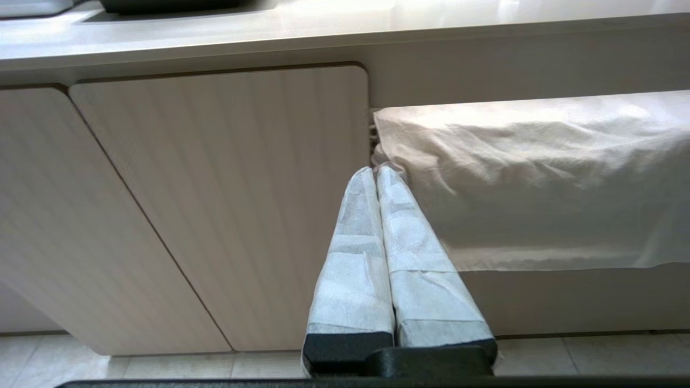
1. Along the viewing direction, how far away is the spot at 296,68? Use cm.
46.0 cm.
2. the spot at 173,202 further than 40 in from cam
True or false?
False.
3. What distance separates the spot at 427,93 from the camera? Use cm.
50.2 cm.
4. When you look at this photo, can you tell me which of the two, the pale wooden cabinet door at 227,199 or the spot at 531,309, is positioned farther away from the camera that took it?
The spot at 531,309.
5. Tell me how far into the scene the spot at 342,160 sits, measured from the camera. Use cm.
56.2 cm.
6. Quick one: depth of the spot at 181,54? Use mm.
448 mm.
